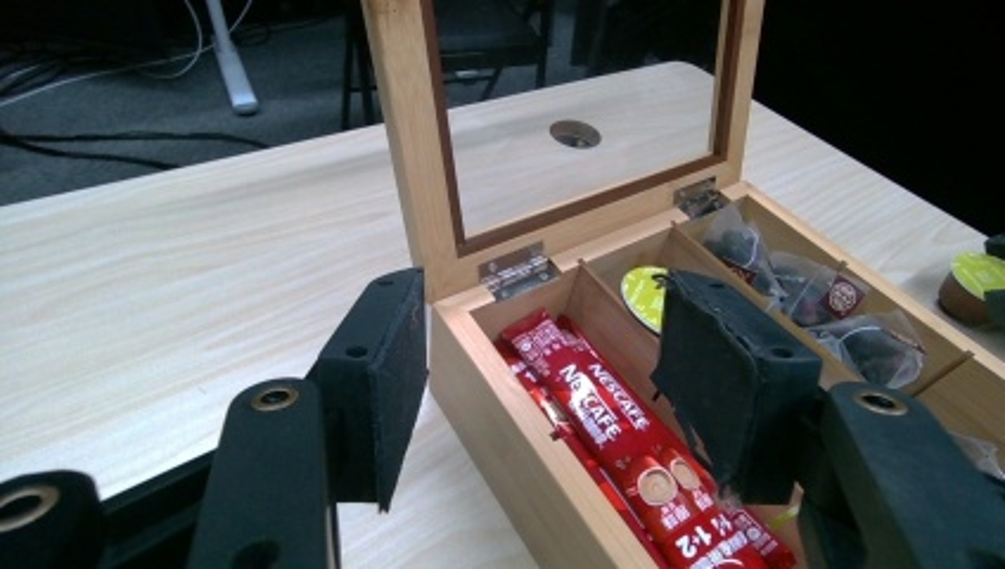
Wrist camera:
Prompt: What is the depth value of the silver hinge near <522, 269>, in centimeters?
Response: 25.3 cm

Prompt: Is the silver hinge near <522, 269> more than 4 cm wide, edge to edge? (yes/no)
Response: no

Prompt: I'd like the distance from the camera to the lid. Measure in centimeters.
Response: 26.8 cm

